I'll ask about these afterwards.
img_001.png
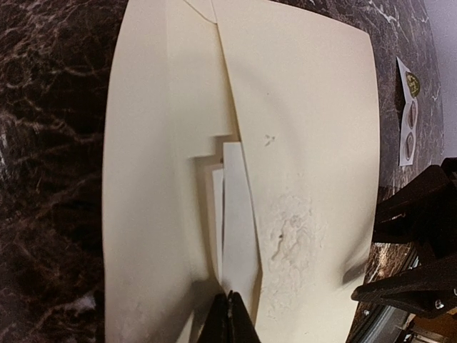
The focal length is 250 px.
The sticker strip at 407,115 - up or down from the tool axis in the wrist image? up
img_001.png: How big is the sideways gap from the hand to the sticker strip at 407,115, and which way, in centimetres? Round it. 19 right
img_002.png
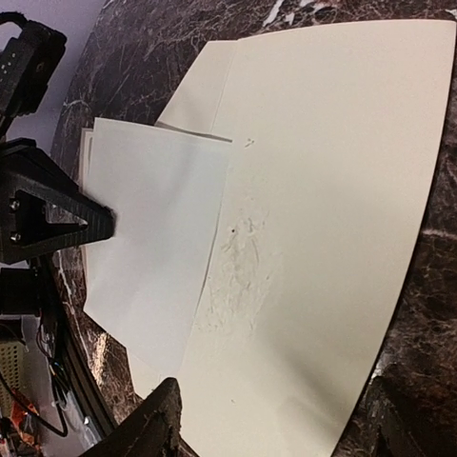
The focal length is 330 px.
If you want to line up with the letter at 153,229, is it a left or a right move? left
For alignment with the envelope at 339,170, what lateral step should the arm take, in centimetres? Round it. 2 right
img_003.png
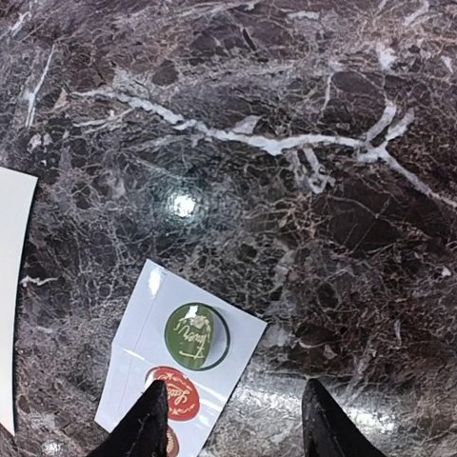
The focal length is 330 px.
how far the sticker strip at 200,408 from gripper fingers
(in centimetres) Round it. 6
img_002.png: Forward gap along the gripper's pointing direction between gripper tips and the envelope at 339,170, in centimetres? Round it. 5
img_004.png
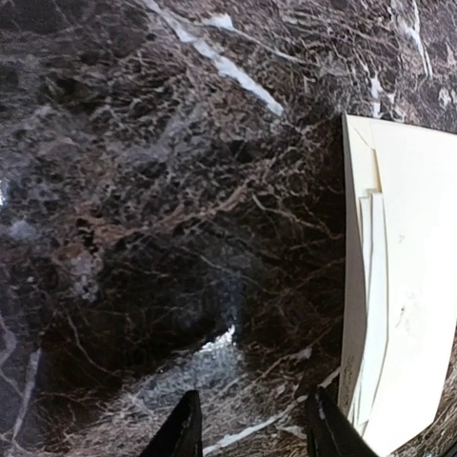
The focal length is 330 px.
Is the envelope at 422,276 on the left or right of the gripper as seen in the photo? right
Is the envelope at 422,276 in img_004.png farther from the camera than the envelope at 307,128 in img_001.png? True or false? True.
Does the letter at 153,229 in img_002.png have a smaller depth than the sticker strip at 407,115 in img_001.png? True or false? True.
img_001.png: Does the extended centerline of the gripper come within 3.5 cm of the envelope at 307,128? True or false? False.
